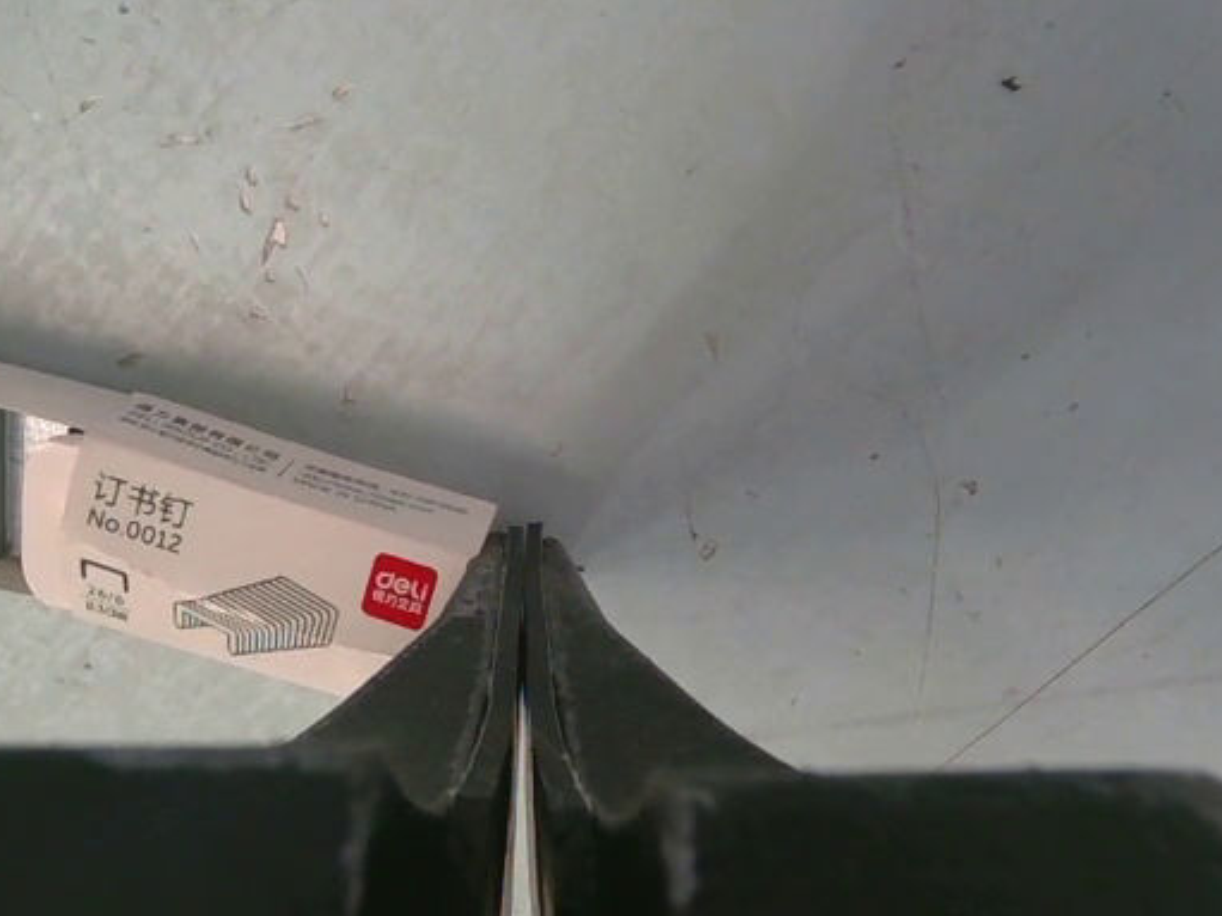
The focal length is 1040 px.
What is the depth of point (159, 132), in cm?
13.3
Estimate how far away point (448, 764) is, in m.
0.07
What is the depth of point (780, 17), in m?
0.12
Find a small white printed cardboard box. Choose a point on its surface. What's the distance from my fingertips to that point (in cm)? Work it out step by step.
Where the fingertips would meet: pixel (521, 555), depth: about 14.9 cm
Small white printed cardboard box: pixel (204, 534), depth: about 13.4 cm
Forward = object depth - fingertip depth = 13.4 - 14.9 = -1.5 cm
Right of the fingertips: about -4.1 cm
Down from the fingertips: about -0.4 cm
Straight-line distance = sqrt(forward^2 + right^2 + down^2) = sqrt((-1.5)^2 + (-4.1)^2 + (-0.4)^2) = 4.4 cm
